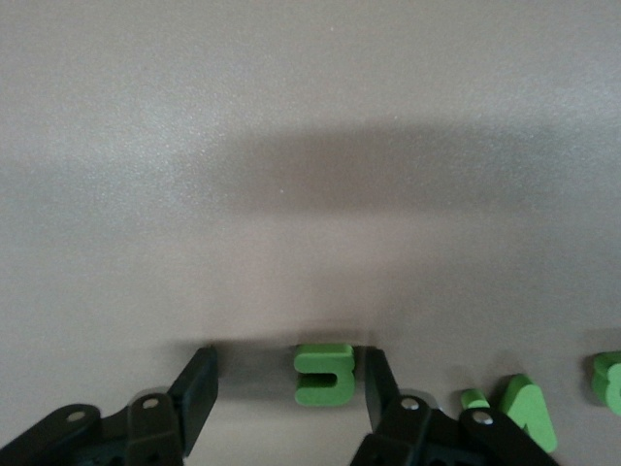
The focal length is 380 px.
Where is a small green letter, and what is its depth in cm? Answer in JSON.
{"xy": [326, 383], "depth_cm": 15.0}
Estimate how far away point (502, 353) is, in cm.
15.2
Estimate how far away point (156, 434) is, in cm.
9.3
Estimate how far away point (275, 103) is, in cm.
13.5
